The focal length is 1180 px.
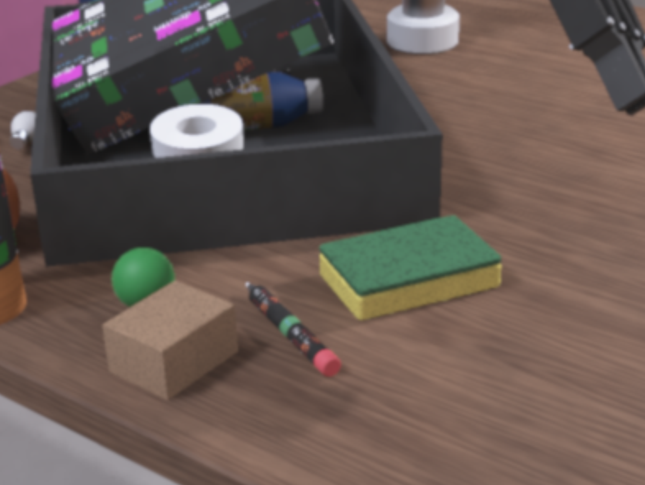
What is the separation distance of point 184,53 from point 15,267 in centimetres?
26.9

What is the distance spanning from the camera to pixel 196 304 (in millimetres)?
743

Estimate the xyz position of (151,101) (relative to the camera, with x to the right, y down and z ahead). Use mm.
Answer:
(-145, -120, 1001)

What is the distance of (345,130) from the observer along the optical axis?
41.95 inches

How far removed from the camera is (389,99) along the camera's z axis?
3.290 feet

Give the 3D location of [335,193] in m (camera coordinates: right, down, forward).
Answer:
(0.010, -0.037, 0.880)

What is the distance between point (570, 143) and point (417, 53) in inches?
10.27

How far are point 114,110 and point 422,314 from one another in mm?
357

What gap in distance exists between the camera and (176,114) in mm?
936

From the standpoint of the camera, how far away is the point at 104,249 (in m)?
0.87

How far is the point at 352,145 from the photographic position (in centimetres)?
86.4

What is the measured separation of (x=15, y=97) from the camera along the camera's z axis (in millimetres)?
1167

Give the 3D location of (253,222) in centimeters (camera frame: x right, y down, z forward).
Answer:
(-5.1, -1.5, 88.0)

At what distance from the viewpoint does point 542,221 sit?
0.91 m

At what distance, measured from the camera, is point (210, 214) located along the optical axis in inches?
34.26
